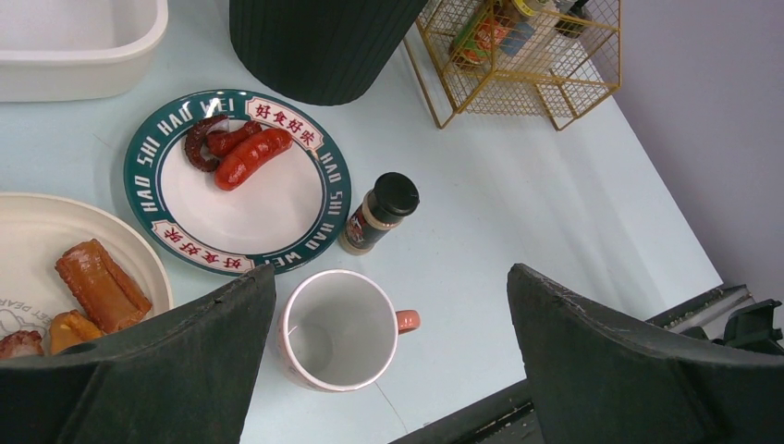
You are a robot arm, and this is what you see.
Should you shift left or right to be lined up with the white plate at 47,222?
left
Do we move right or left to line up with the green-rimmed plate at 270,222?
left
Please estimate the fingertips' distance from the mug at 341,326.
20.2 cm
